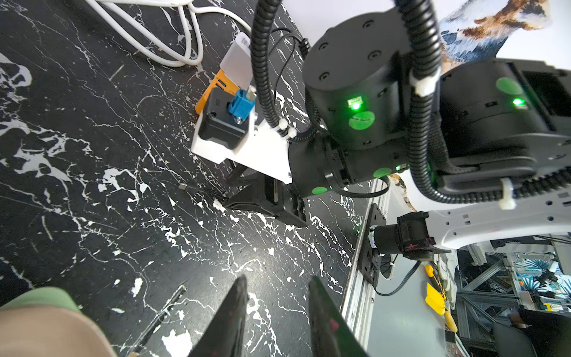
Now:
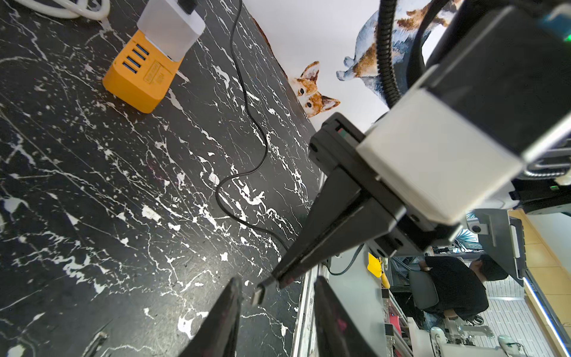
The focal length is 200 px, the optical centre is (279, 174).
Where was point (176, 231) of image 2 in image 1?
[235, 222]
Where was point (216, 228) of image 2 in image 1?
[266, 225]
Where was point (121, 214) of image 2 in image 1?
[200, 203]
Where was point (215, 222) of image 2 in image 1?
[265, 220]
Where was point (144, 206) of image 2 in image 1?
[215, 199]
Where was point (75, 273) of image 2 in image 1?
[171, 239]
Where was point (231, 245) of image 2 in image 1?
[277, 242]
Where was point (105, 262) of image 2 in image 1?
[188, 236]
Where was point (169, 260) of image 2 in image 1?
[229, 244]
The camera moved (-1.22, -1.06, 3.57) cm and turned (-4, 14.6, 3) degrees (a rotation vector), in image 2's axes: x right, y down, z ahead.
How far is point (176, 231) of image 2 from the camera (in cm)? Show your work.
Match in image 1: (235, 222)
Lens distortion: small
Without the rotation = (235, 222) rotated by (4, -14.6, -3) degrees = (181, 215)
Parallax in y = 215 − 231 = -16 px
Pixels from centre = 215 − 174 = 41 px
Depth = (focal length × move down − pixels from centre × move ahead) ÷ parallax = (200 × (-1.06) − 41 × 3.57) ÷ (-16) = (-212 − 146.37) ÷ (-16) = -358.37 ÷ (-16) = 22.4 cm
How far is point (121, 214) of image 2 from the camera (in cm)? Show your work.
Match in image 1: (200, 203)
Lens distortion: small
Without the rotation = (200, 203) rotated by (4, -14.6, -3) degrees = (136, 198)
Parallax in y = 198 − 214 = -16 px
Pixels from centre = 198 − 174 = 24 px
Depth = (focal length × move down − pixels from centre × move ahead) ÷ parallax = (200 × (-1.06) − 24 × 3.57) ÷ (-16) = (-212 − 85.68) ÷ (-16) = -297.68 ÷ (-16) = 18.6 cm
